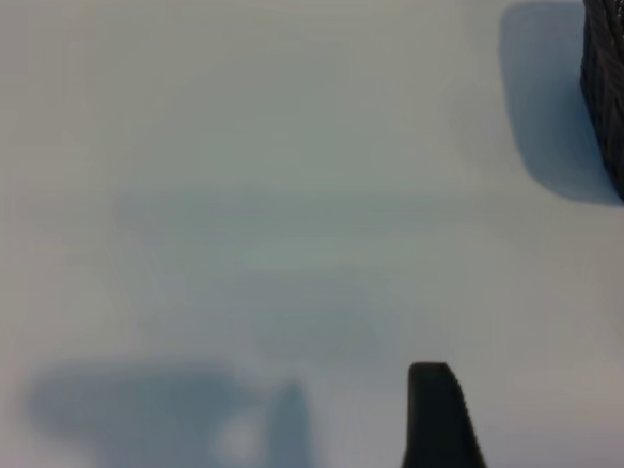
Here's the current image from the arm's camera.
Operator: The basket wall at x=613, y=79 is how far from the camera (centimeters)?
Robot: ~28.1 cm
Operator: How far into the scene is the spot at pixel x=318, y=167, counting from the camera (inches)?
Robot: ~12.6 in
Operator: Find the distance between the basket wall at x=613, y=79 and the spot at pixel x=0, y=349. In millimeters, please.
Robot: ~328 mm
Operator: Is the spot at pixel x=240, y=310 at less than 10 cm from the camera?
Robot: no
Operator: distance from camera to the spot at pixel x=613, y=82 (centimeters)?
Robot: ~28.2 cm
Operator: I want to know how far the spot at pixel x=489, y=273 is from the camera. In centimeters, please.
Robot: ~29.0 cm
